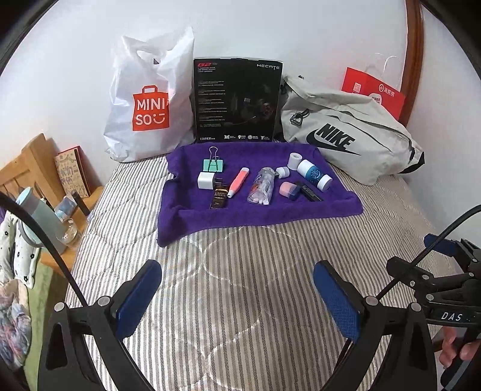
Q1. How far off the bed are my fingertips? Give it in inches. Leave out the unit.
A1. 4.8

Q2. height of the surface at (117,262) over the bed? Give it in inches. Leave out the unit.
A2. 0.0

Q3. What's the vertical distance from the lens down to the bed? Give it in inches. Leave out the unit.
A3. 9.5

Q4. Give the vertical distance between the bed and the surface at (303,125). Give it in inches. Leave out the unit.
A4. 3.2

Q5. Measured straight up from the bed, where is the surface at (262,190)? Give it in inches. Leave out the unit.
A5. 1.1

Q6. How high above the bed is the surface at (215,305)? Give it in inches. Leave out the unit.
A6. 0.0

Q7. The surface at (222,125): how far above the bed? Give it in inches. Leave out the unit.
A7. 2.3

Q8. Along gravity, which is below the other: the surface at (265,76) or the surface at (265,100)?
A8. surface at (265,100)

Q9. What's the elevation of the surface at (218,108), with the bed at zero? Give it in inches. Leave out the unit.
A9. 4.2

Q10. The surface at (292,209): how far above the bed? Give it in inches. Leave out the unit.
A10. 1.3

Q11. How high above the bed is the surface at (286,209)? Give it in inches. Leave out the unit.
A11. 1.3

